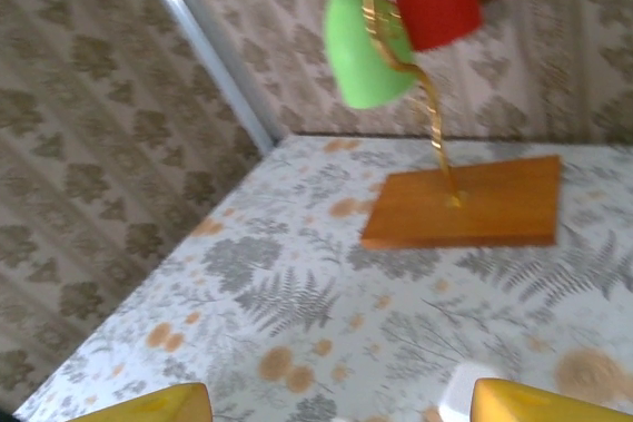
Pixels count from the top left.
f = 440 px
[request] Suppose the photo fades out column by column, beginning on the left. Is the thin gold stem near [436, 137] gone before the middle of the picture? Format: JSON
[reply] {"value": "no"}
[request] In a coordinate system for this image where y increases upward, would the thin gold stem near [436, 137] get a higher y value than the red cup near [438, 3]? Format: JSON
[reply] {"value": "no"}
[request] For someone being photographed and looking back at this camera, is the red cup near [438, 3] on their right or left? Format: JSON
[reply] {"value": "left"}
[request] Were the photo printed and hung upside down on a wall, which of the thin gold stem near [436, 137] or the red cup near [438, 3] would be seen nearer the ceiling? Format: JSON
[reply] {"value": "the thin gold stem"}
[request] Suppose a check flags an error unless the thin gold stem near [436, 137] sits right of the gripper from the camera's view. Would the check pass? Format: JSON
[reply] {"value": "yes"}
